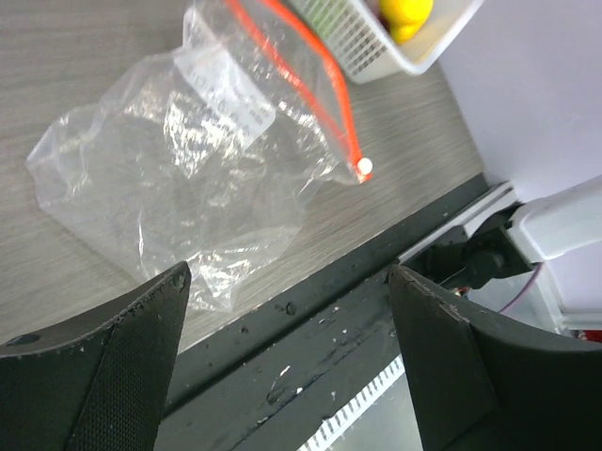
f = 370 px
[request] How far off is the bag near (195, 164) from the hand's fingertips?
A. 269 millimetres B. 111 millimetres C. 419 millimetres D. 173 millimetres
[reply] A.
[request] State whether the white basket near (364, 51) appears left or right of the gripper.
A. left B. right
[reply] B.
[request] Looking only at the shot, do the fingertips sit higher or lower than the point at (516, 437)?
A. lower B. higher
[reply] B.
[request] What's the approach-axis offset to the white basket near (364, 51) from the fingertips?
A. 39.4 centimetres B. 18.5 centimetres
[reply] A.
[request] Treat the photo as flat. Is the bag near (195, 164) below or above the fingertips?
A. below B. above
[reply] B.
